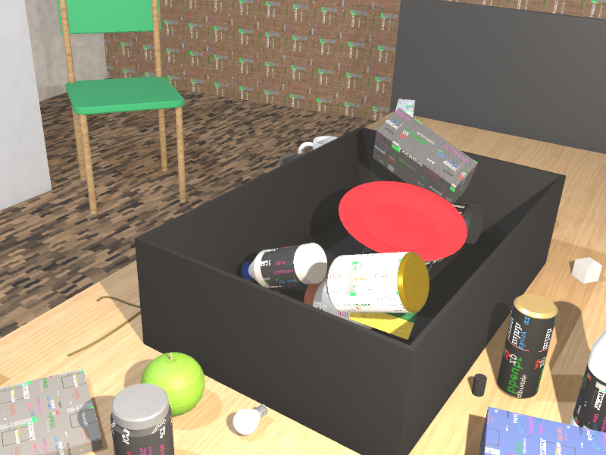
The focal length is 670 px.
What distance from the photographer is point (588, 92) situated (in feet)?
5.595

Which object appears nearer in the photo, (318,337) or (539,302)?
(318,337)

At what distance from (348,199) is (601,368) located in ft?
1.540

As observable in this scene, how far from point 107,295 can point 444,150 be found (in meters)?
0.595

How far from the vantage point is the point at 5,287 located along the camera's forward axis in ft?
7.448

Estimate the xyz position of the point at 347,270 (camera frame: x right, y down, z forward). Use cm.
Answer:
(5.5, 5.3, 82.5)

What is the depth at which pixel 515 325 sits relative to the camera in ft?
2.744

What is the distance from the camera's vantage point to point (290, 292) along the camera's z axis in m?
1.079

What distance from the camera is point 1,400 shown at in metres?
0.813

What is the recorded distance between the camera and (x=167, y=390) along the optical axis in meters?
0.781

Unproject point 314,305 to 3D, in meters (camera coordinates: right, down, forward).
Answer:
(0.017, 0.116, 0.985)

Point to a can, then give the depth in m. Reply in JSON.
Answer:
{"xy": [378, 283], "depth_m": 0.792}

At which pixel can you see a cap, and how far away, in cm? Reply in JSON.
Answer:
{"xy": [479, 384], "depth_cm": 86.7}

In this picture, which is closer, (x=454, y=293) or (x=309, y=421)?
(x=309, y=421)

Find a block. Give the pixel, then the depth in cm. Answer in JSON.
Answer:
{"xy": [586, 270], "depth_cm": 113.3}

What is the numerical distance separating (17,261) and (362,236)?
1823 millimetres

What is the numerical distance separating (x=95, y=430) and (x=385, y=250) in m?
0.466

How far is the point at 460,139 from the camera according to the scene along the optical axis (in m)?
1.797

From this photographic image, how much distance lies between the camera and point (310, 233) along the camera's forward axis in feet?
4.126

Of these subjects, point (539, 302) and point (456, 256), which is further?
point (456, 256)

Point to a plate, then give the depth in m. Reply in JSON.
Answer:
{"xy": [402, 220], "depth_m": 1.066}
